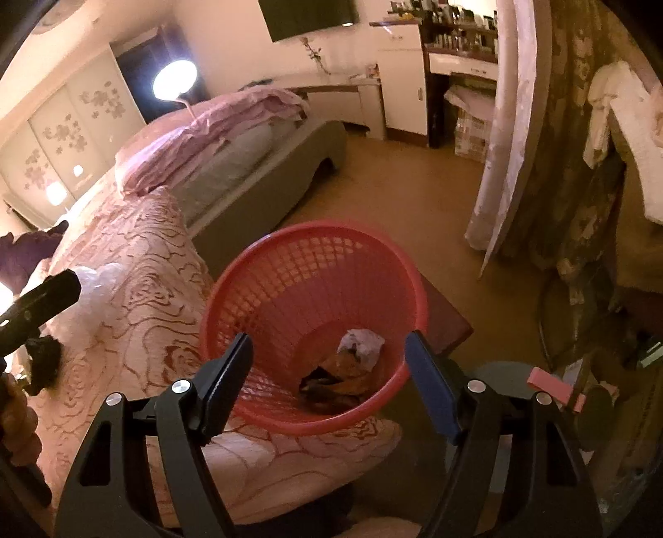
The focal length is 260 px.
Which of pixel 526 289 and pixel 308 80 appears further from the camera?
pixel 308 80

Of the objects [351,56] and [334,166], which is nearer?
[334,166]

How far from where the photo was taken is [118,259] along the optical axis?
25.5 centimetres

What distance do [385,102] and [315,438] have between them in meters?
1.611

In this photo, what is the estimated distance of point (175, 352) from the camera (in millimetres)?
182

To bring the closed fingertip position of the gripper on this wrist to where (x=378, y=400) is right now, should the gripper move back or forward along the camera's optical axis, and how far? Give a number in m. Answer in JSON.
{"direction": "forward", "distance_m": 0.024}

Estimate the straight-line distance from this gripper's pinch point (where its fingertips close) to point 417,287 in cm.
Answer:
10.2

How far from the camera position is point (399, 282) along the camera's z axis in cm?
23.2

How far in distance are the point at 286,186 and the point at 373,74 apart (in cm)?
92.6

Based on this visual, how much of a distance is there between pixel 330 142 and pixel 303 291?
1.080 m

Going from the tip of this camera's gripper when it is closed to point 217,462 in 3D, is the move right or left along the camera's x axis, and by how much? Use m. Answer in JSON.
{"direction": "left", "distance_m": 0.075}

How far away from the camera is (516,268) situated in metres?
0.748

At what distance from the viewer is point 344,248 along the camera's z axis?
0.276 meters

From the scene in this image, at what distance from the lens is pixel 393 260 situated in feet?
0.754

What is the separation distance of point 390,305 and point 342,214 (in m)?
0.890

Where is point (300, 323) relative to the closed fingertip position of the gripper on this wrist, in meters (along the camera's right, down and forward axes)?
(-0.039, 0.032, 0.205)

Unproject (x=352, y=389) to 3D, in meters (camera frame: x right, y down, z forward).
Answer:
(0.027, 0.135, 0.271)

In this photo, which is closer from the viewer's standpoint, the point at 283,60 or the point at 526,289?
the point at 526,289

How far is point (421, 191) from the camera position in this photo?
1101 millimetres

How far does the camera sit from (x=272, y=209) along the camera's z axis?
42.35 inches

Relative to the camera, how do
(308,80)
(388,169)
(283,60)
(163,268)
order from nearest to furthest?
1. (163,268)
2. (388,169)
3. (308,80)
4. (283,60)

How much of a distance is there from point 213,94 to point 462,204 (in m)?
3.767

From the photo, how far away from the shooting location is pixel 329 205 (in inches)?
45.60

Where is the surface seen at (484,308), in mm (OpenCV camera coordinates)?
(495, 116, 702)

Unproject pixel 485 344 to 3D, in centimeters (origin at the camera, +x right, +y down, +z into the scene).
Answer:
(46.5, 21.3, 63.3)

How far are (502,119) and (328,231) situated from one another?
526 millimetres

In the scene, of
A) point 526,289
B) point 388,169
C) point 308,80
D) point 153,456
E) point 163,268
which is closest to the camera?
point 153,456
